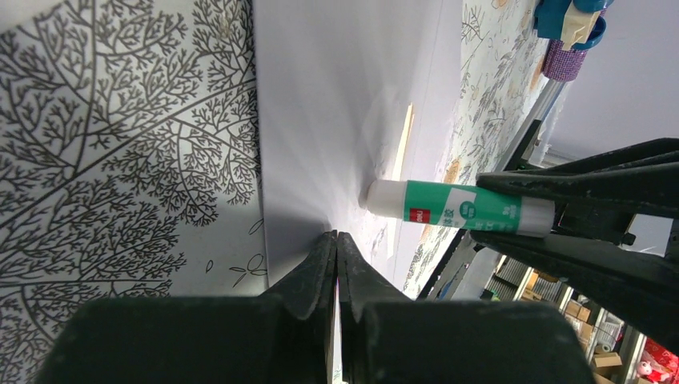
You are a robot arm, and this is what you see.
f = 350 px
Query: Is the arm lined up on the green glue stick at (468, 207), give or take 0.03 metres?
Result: No
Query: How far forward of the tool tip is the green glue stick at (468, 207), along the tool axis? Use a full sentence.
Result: For the fingertips to be even with the green glue stick at (468, 207), the arm must advance 0.008 metres.
